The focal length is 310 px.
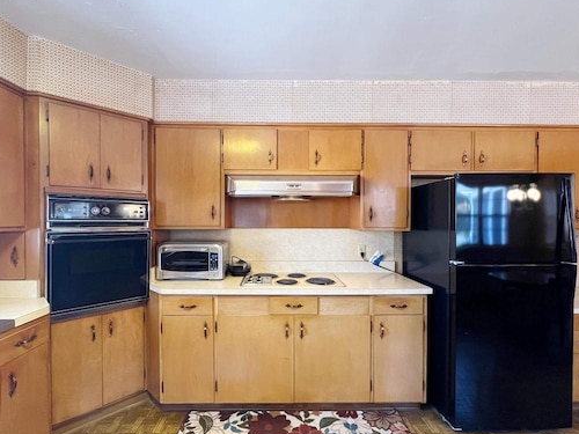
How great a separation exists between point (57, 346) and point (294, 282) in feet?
5.70

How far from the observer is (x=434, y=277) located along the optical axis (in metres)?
2.44

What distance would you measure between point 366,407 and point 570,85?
10.5 feet

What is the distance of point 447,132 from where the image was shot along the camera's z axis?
2759 millimetres

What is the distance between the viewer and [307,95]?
2.70m

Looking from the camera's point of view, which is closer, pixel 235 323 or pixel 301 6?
pixel 301 6

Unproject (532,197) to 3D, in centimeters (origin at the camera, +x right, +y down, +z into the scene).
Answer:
(162, -13, 217)

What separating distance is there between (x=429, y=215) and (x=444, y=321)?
0.80 m

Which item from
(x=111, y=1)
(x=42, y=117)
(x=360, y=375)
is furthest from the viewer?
(x=360, y=375)

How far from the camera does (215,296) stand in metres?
2.36

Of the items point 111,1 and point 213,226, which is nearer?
point 111,1

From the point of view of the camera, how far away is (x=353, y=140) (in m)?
2.74

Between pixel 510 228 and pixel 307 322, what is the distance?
1.55 m

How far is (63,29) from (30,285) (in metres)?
1.67

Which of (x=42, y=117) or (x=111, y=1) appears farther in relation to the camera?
(x=42, y=117)

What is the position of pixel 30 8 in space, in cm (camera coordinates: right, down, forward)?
(-149, -119, 177)

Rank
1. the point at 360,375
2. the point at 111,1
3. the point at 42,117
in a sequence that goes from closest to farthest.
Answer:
the point at 111,1
the point at 42,117
the point at 360,375

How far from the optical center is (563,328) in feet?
7.24

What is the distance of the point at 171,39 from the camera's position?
208 cm

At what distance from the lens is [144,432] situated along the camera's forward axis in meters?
2.13

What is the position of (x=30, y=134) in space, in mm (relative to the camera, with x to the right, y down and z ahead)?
(-1711, -539, 2012)

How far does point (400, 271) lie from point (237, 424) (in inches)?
76.9

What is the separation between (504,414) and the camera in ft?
7.18
